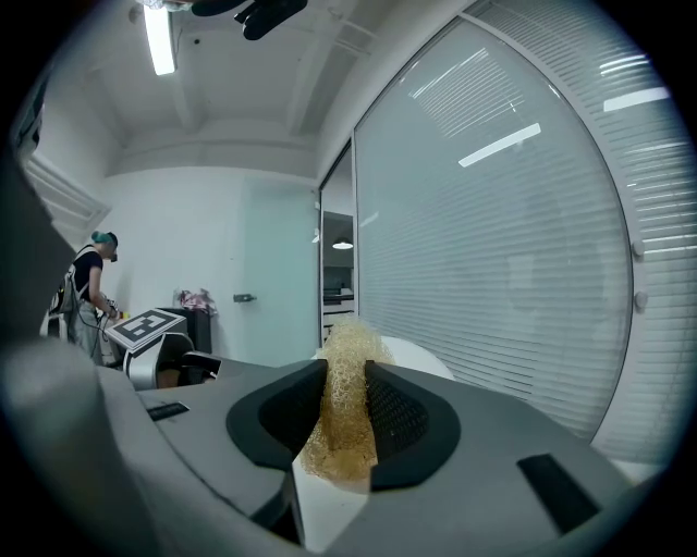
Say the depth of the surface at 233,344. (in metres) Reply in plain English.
The camera's distance to the surface at 233,344 comes out to 1.46 metres.
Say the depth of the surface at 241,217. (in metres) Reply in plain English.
The camera's distance to the surface at 241,217 comes out to 1.56 metres.
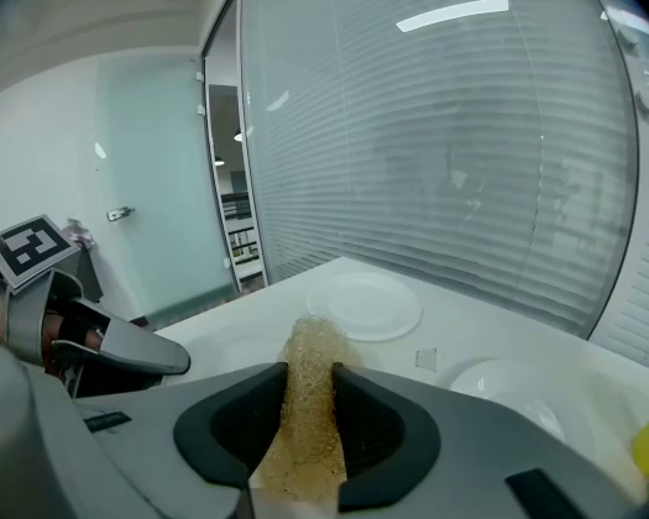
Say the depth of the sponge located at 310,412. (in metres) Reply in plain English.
The camera's distance to the sponge located at 310,412 comes out to 0.09 metres.
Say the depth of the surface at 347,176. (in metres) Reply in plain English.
The camera's distance to the surface at 347,176 comes out to 0.43 metres.
